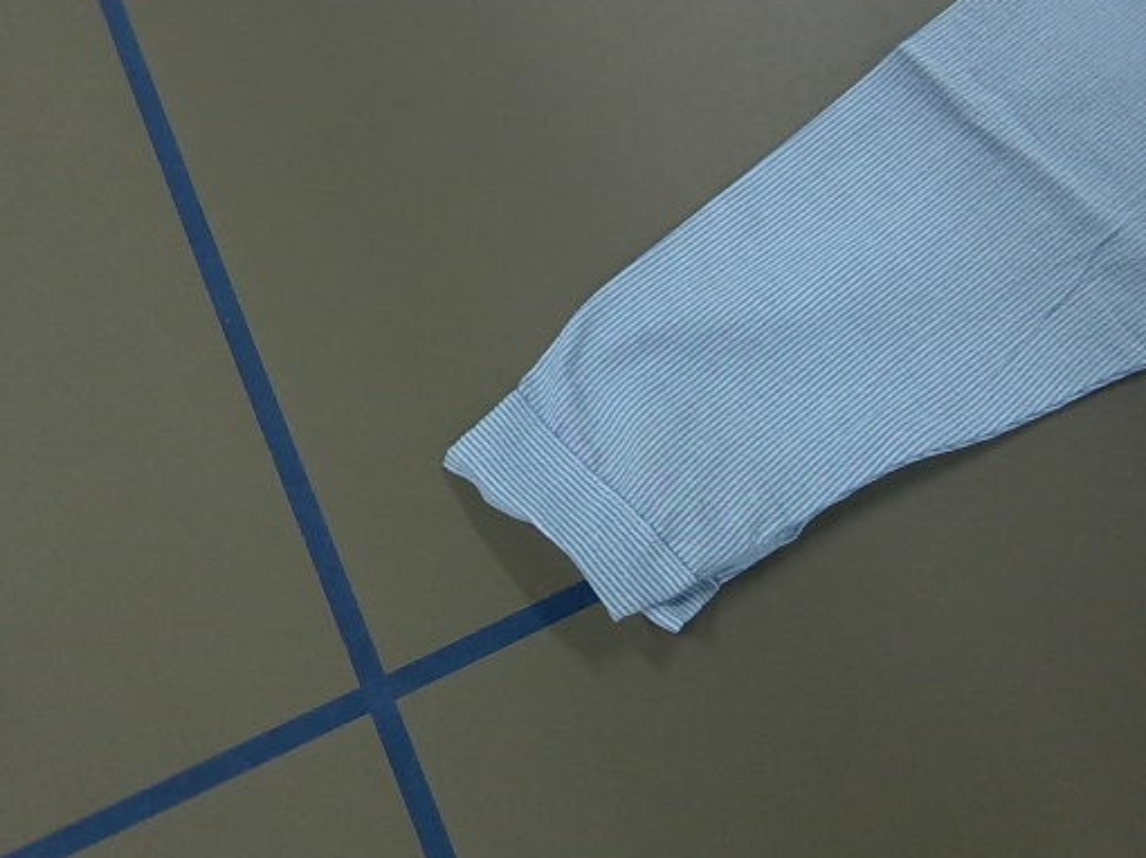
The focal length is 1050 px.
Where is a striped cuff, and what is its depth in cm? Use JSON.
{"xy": [511, 452], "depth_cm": 41.6}
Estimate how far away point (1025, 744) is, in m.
0.396
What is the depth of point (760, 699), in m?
0.398
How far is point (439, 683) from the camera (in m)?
0.396
